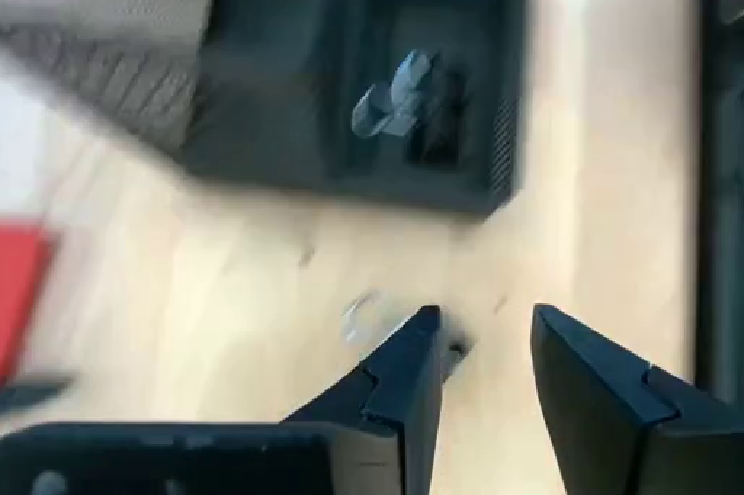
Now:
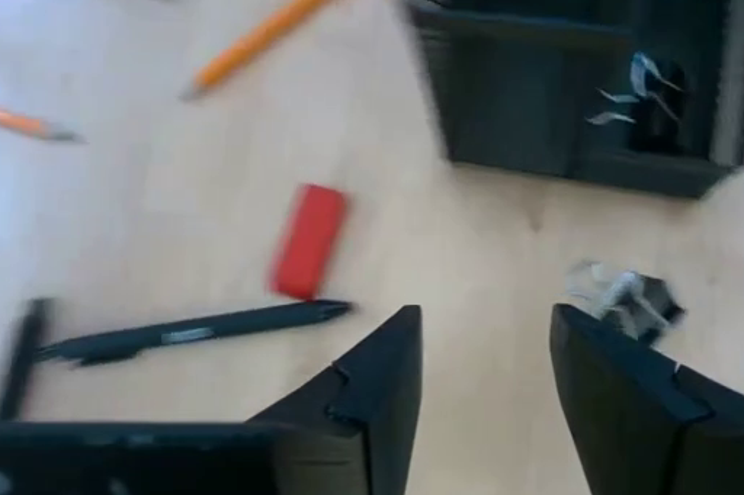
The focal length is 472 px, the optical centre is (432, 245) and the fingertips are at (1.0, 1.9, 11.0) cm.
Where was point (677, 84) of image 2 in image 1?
[457, 86]
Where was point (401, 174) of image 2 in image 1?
[129, 194]
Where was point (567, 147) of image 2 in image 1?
[339, 161]
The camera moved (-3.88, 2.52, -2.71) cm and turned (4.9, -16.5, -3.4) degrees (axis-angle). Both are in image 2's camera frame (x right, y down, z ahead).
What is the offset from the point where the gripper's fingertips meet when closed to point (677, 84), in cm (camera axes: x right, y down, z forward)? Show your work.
Same point in image 1: (457, 86)
Lens distortion: small
Corrected for the turn = (457, 86) rotated by (-4.9, 16.5, 3.4) degrees = (606, 128)
Disparity in x = 606 − 677 = -71 px
Pixels from centre = 606 − 432 = 174 px
Depth = (focal length × move right − pixels from centre × move ahead) ÷ disparity = (472 × (-3.88) − 174 × (-2.71)) ÷ (-71) = (-1831.36 − (-471.54)) ÷ (-71) = -1359.82 ÷ (-71) = 19.2 cm
Right of the camera = (x − centre x) × depth ÷ focal length = (677 − 432) × 19.2 ÷ 472 = 10.0 cm
Down from the camera = (y − centre y) × depth ÷ focal length = (84 − 245) × 19.2 ÷ 472 = -6.5 cm
From the fingertips = (right, down, depth) − fingertips = (10.0, -6.5, 19.2) − (1.0, 1.9, 11.0) = (9.0, -8.4, 8.2) cm
Between the fingers? no
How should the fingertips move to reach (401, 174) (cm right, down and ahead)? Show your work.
Same point in image 1: (129, 194)
Lens distortion: small
Corrected for the turn = (129, 194) rotated by (-4.9, 16.5, 3.4) degrees = (298, 227)
Disparity in x = 298 − 401 = -103 px
Pixels from centre = 298 − 432 = -134 px
Depth = (focal length × move right − pixels from centre × move ahead) ÷ disparity = (472 × (-3.88) − (-134) × (-2.71)) ÷ (-103) = (-1831.36 − 363.14) ÷ (-103) = -2194.5 ÷ (-103) = 21.3 cm
Right of the camera = (x − centre x) × depth ÷ focal length = (401 − 432) × 21.3 ÷ 472 = -1.4 cm
Down from the camera = (y − centre y) × depth ÷ focal length = (174 − 245) × 21.3 ÷ 472 = -3.2 cm
From the fingertips = (right, down, depth) − fingertips = (-1.4, -3.2, 21.3) − (1.0, 1.9, 11.0) = (-2.4, -5.1, 10.3) cm
Between the fingers? no
